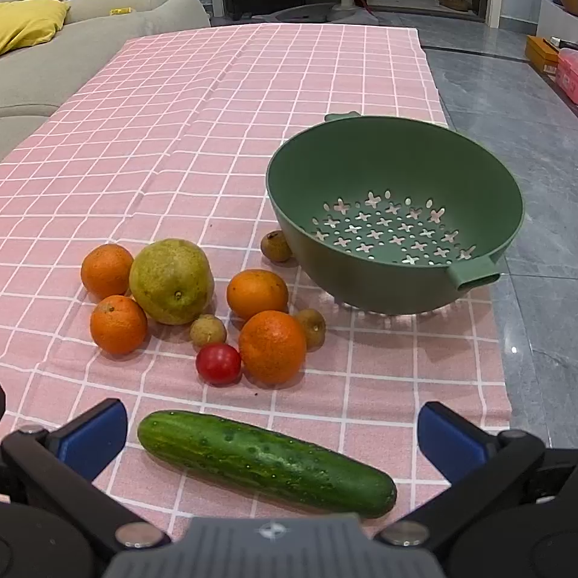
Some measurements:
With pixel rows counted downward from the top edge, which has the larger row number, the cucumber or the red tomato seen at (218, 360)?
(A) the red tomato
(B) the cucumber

(B) the cucumber

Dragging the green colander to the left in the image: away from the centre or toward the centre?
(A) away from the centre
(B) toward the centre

(B) toward the centre

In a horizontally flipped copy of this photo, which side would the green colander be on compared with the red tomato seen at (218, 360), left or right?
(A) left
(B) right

(A) left

